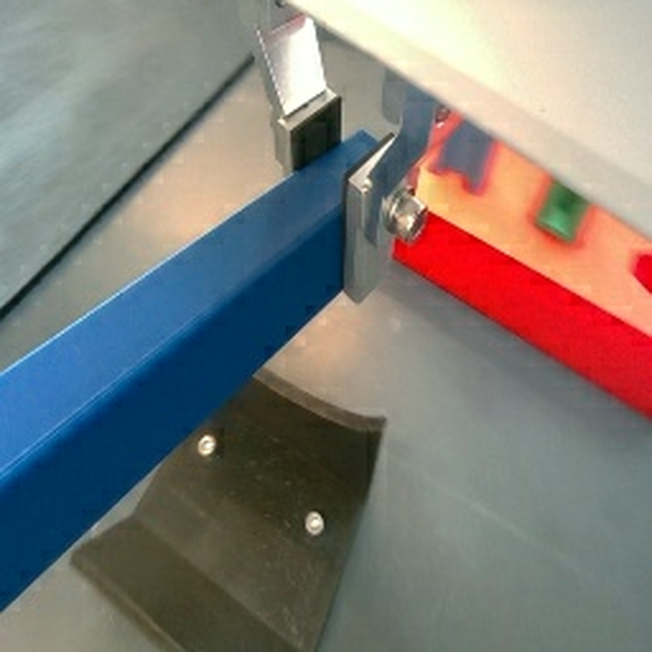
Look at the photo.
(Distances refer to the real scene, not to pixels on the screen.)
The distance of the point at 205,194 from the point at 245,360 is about 11 inches.
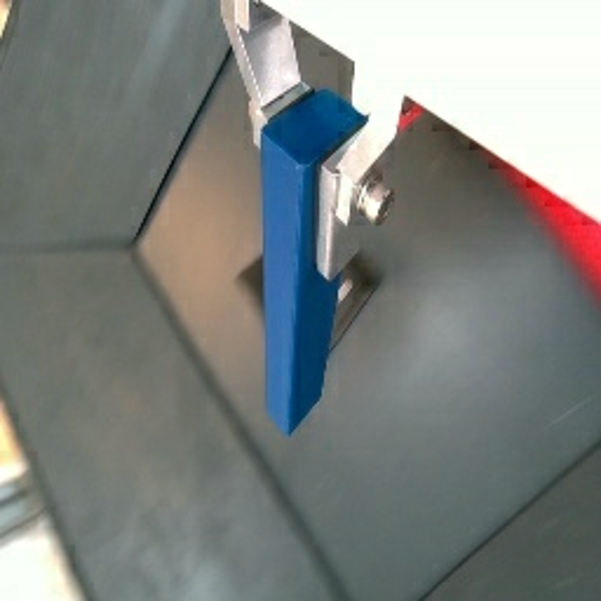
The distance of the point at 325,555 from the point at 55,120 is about 21 inches.
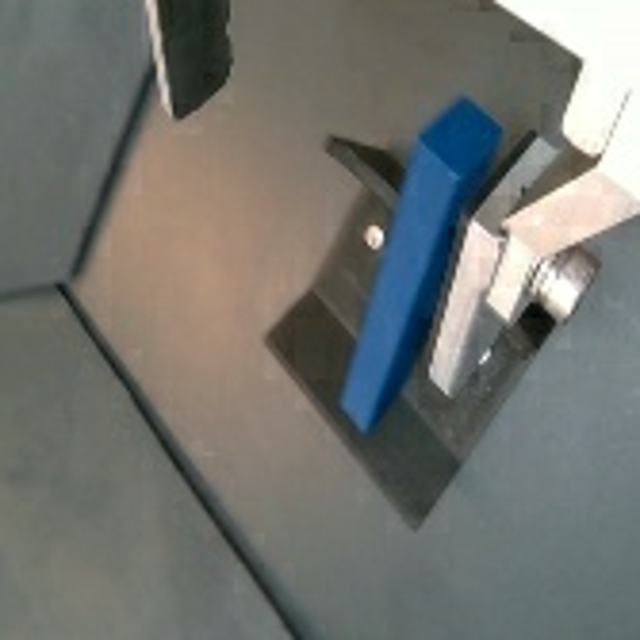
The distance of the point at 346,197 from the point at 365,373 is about 4 inches.
